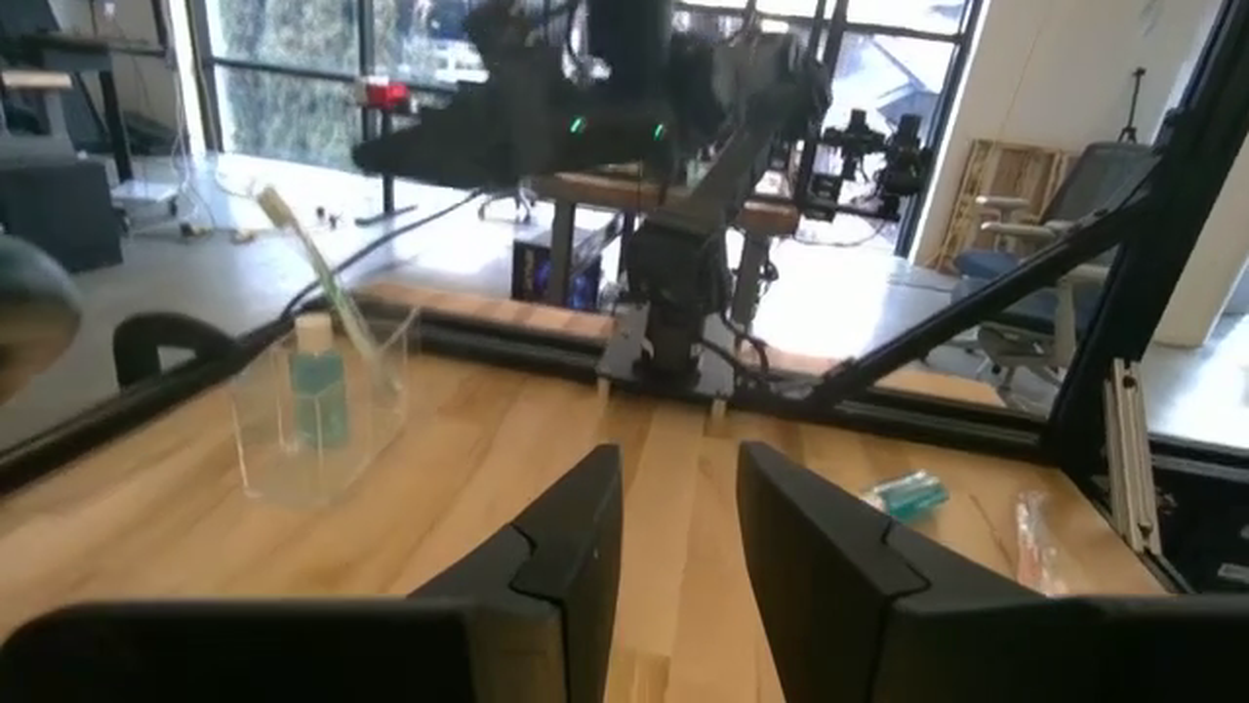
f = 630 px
Input: The length of the small blue bottle @ (319, 373) is what? In m, please. Answer in JSON.
Output: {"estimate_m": 0.095}
Input: Depth reading at the small blue bottle @ (319, 373)? In m, please. Answer in JSON.
Output: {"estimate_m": 0.421}
